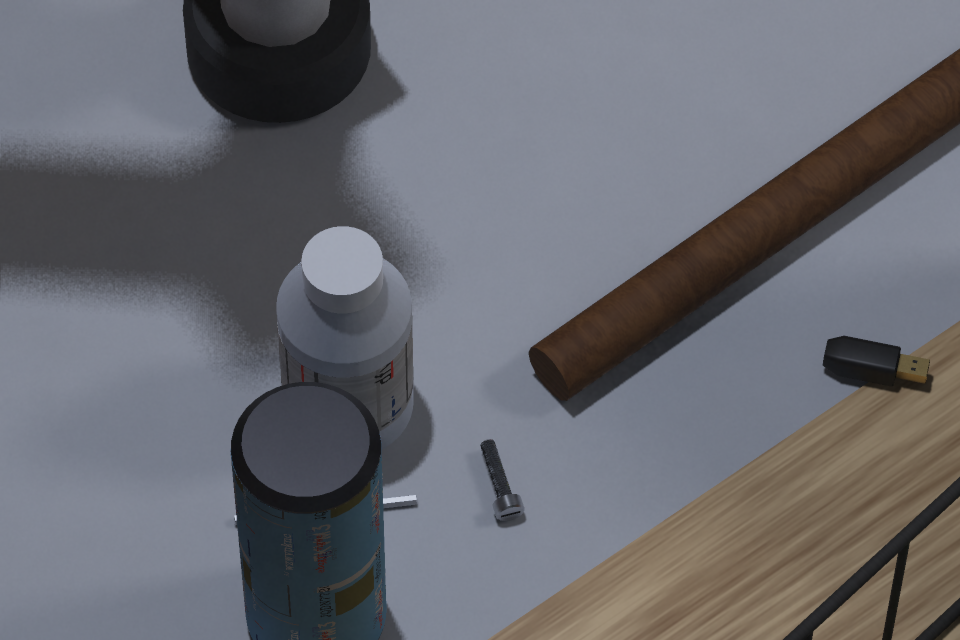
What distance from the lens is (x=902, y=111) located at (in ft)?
5.612

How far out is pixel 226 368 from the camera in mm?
1677

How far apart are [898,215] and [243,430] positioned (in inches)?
13.19

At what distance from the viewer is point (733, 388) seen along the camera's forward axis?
1.673 metres

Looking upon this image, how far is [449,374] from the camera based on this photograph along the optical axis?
167.6cm

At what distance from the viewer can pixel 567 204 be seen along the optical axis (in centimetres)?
171.7

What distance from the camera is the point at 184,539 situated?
1637mm

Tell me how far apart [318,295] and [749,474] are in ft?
0.628

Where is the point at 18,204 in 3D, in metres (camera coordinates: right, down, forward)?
(-0.185, -0.046, 1.716)

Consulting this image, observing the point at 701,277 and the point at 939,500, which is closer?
the point at 939,500

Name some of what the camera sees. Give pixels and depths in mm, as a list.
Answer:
- plug (872,361): 1664 mm
- bottle (350,326): 1588 mm

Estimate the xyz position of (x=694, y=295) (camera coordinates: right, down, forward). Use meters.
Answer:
(0.084, -0.010, 1.673)

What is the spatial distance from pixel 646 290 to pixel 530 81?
12.6cm

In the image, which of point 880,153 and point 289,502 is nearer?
point 289,502

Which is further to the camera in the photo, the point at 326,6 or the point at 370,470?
the point at 326,6

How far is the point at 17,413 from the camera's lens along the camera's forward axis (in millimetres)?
1666

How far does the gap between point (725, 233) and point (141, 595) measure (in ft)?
0.884

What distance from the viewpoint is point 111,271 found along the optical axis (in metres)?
1.700
